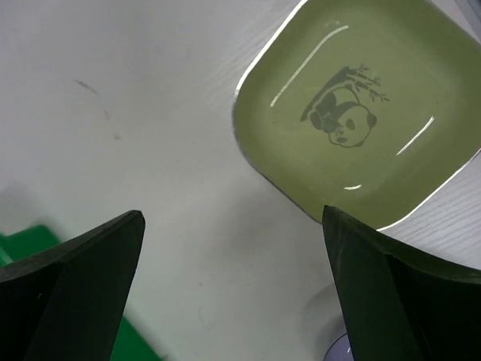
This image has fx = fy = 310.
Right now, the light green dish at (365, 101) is 141 mm from the gripper tips.
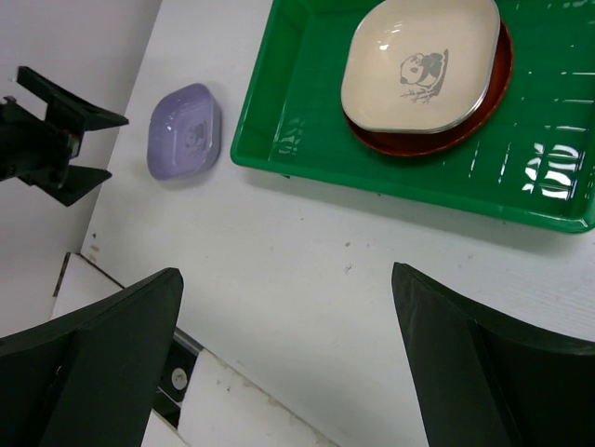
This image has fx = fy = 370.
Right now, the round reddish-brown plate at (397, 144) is 271 mm from the gripper tips.
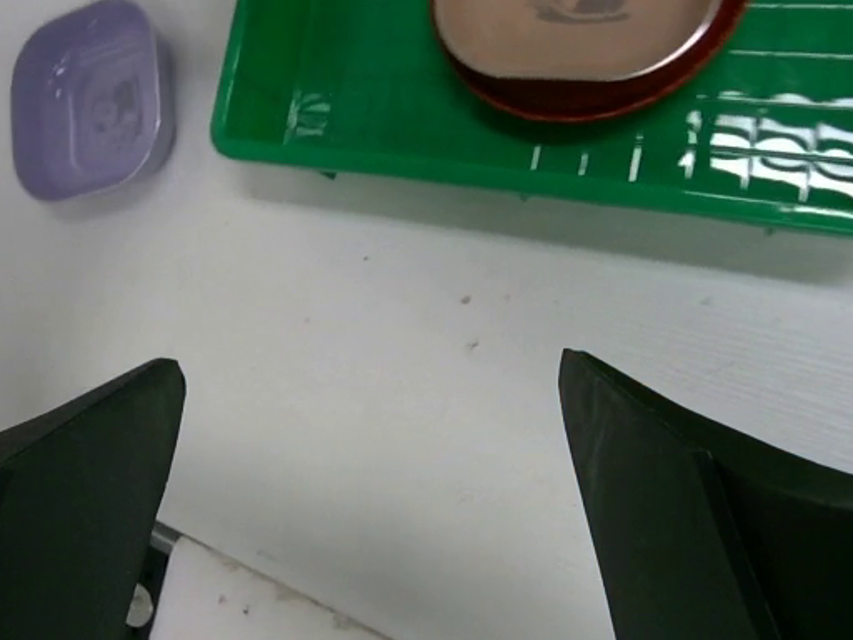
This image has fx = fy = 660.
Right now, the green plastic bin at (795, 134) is 290 mm from the gripper tips.
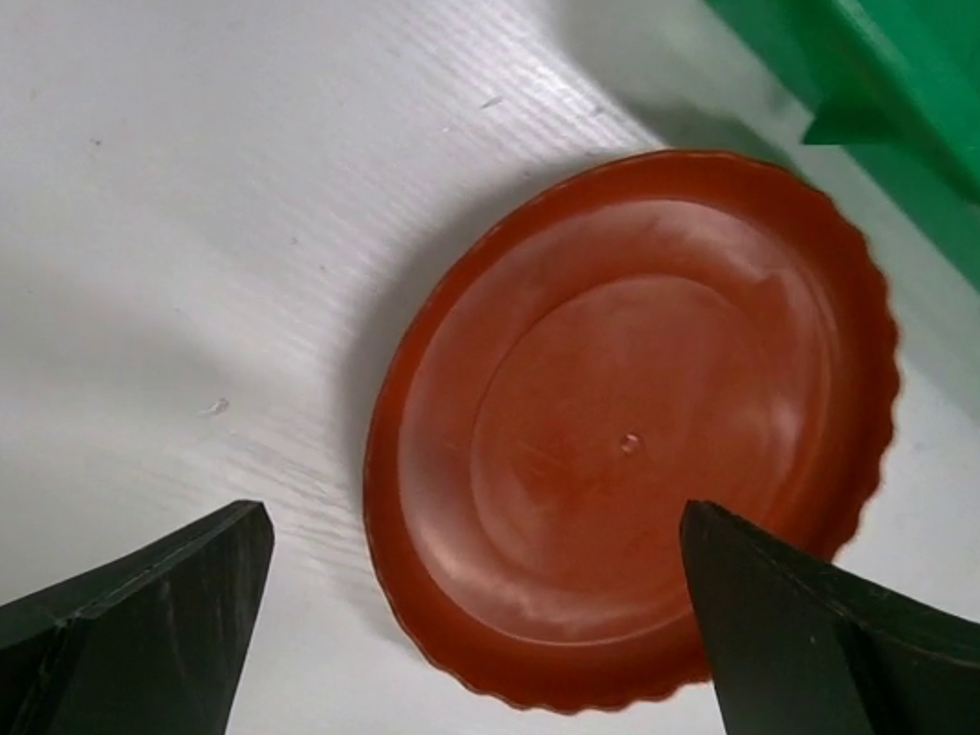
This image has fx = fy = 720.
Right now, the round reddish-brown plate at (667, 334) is 94 mm from the gripper tips.
